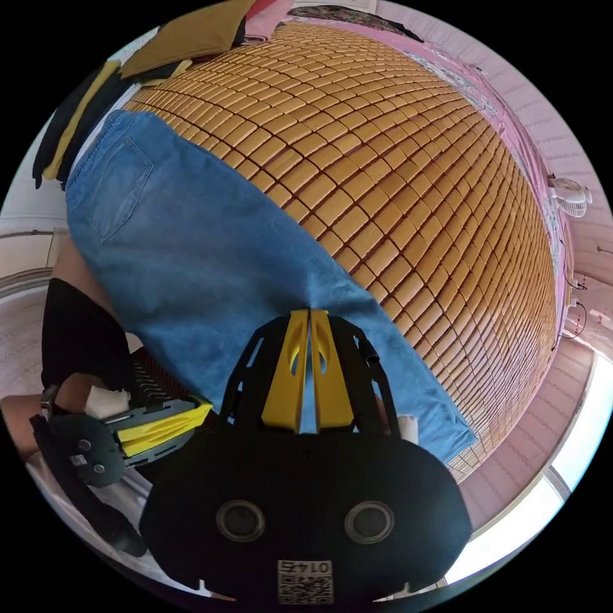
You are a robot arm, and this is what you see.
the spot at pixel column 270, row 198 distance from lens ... 13.6 centimetres.
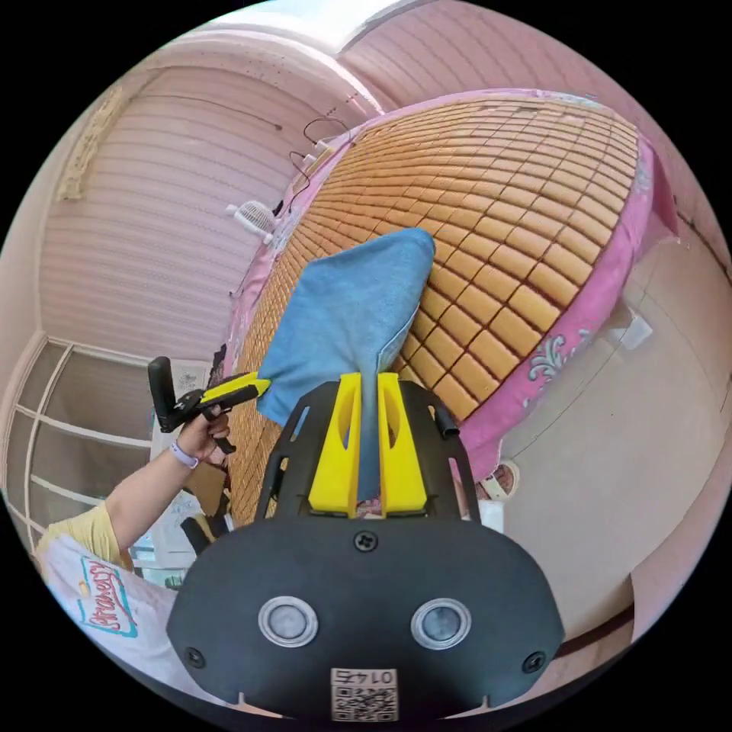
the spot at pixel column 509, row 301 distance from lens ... 13.7 centimetres.
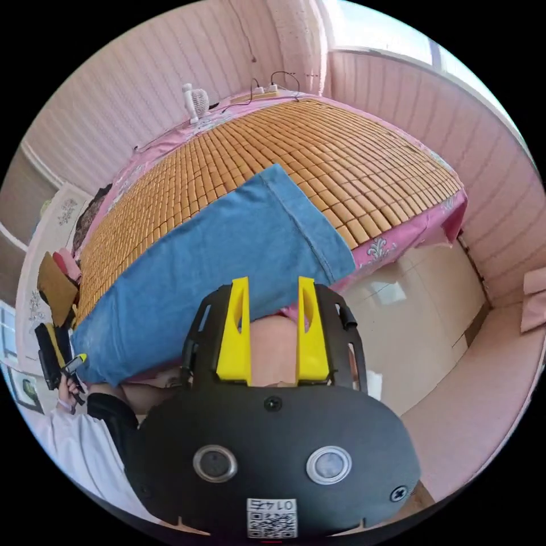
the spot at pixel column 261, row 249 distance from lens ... 23.6 centimetres.
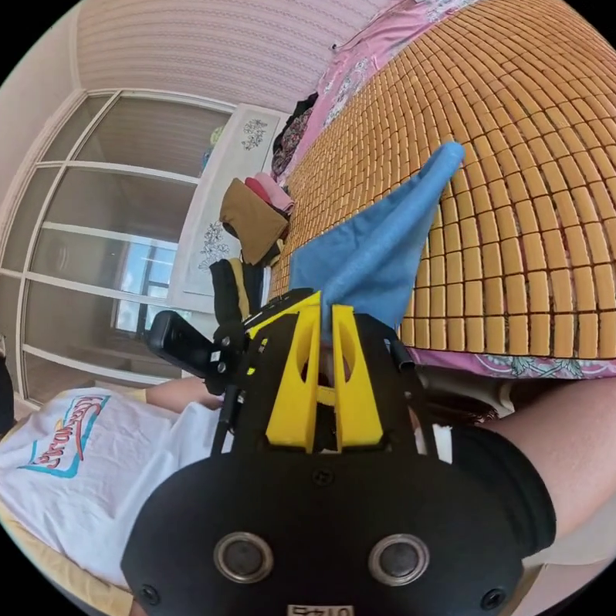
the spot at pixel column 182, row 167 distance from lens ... 130.0 centimetres.
